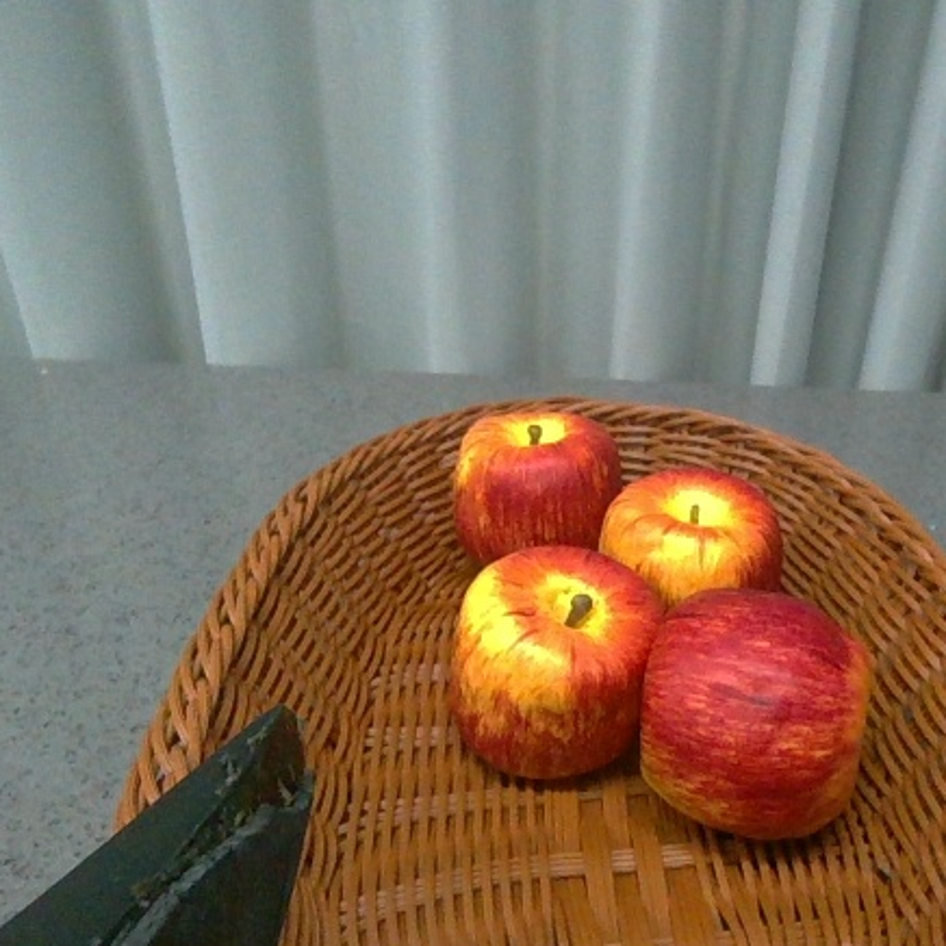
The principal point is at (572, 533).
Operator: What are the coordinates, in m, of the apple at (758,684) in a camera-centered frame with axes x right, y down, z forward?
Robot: (0.048, 0.039, 0.225)
